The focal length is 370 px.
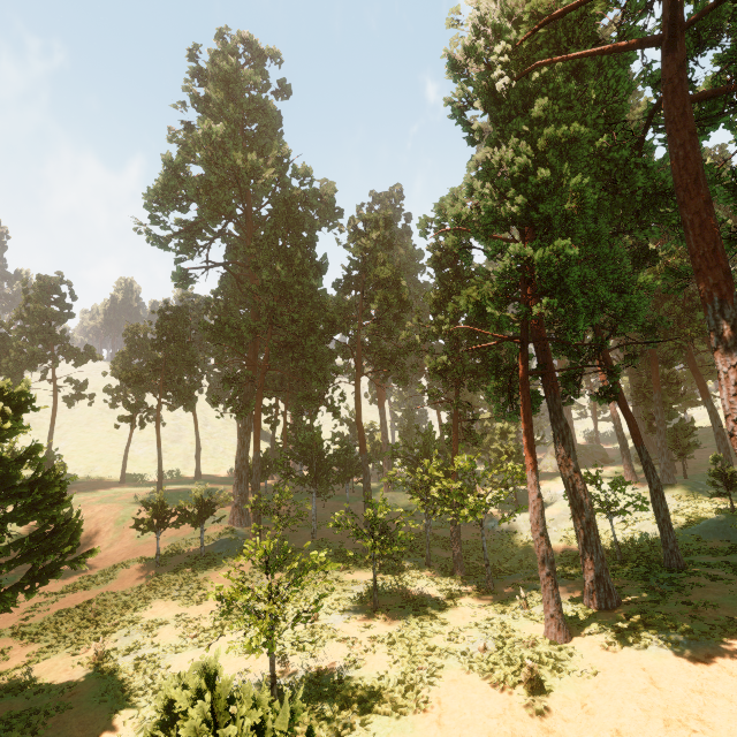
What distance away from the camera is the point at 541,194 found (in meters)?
13.8

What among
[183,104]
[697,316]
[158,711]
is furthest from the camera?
[183,104]

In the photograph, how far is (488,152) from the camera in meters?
17.8

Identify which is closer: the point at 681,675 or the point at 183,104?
the point at 681,675

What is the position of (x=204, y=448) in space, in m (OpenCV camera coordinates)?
(-32.40, 15.80, 72.75)

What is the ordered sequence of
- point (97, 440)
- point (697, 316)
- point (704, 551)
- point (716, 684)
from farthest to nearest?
point (97, 440) > point (697, 316) > point (704, 551) > point (716, 684)

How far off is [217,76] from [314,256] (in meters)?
22.7

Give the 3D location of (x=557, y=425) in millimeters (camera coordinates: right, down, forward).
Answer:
(8852, 2664, 17219)

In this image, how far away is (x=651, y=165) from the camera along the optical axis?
16.4m

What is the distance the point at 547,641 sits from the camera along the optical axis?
1359cm

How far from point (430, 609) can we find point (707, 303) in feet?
56.2

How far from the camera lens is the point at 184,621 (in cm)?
1798

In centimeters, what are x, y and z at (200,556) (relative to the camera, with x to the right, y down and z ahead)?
(-1245, 1399, 2738)

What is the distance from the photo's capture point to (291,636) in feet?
53.4

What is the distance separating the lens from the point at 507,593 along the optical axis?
1958 centimetres

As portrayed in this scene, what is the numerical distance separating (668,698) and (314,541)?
25066 millimetres

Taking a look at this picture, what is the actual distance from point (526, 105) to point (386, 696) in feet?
80.8

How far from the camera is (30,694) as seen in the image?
42.9 ft

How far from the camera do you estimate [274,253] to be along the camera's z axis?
105 feet

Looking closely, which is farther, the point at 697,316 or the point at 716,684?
the point at 697,316

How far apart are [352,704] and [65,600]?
74.8 feet

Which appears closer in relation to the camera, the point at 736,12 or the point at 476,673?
the point at 476,673

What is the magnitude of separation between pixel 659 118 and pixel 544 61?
7676mm
